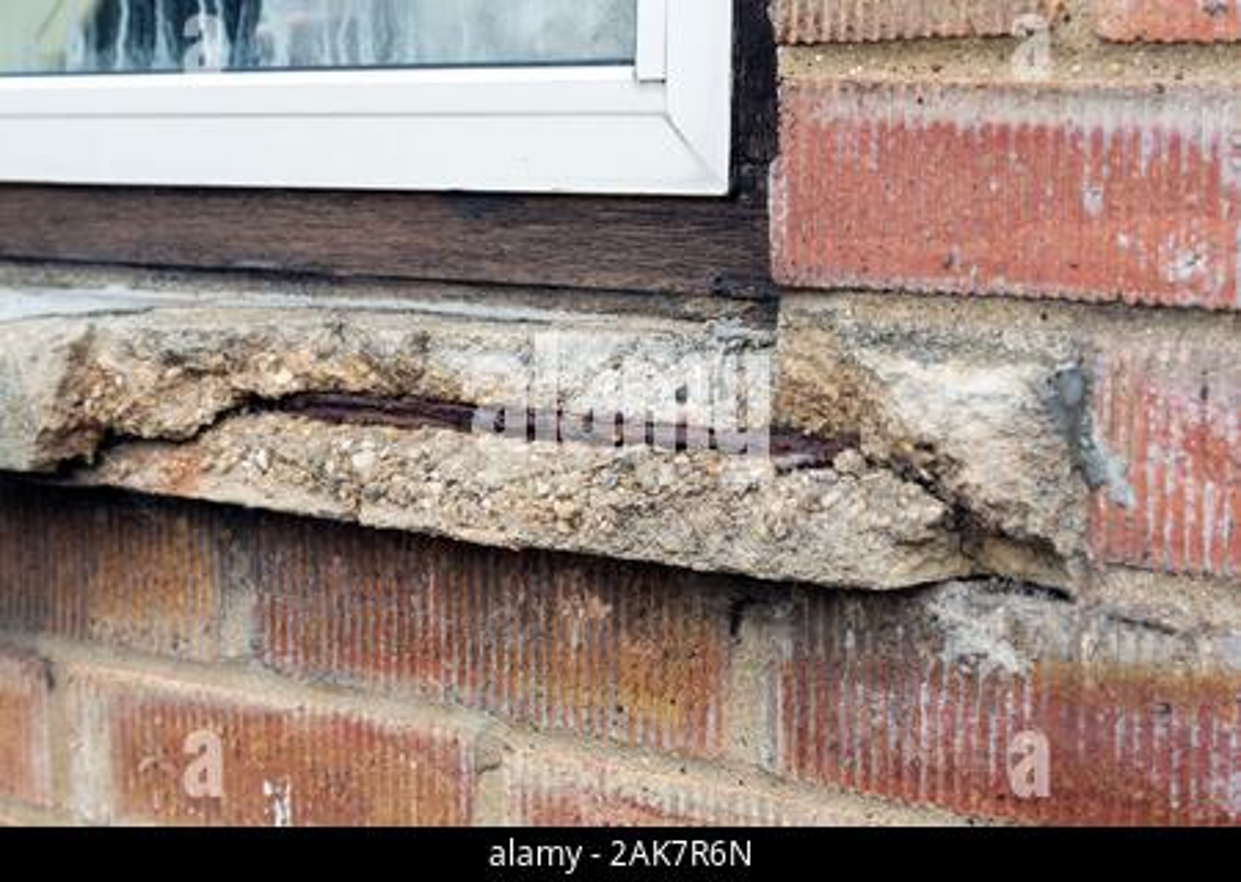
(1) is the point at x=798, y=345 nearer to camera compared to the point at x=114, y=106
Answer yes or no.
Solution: yes
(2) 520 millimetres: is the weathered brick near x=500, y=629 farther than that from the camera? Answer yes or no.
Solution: yes
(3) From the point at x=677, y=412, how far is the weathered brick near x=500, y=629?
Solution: 125 millimetres
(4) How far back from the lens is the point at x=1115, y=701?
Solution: 946 millimetres
